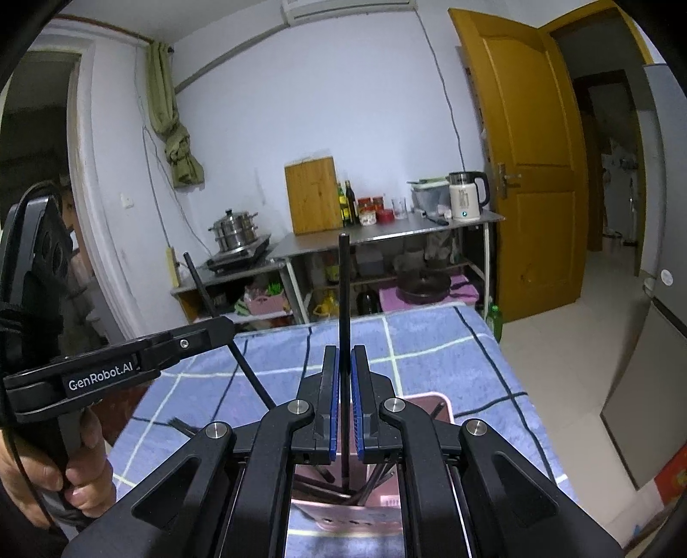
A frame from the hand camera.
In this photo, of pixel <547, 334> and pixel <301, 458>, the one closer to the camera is pixel <301, 458>.
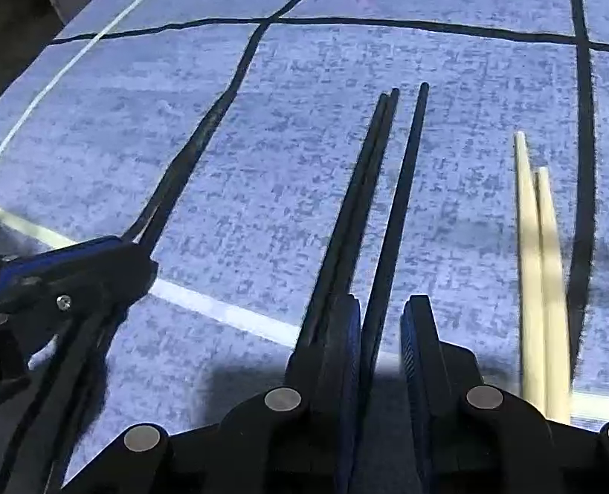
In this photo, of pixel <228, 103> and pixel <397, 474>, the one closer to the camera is pixel <397, 474>.
